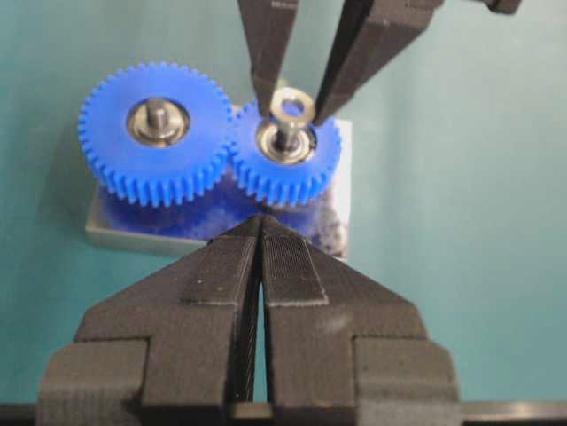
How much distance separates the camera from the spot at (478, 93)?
41.2 cm.
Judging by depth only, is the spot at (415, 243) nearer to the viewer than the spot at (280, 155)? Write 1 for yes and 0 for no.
0
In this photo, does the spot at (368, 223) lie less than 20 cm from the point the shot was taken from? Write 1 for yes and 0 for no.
0
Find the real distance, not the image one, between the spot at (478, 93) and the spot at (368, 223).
14.3 cm.
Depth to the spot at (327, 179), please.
29.7 cm.
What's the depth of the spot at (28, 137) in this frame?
35.9 cm.
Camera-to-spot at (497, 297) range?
33.5 cm.
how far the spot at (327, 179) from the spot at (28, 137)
19.7 cm.
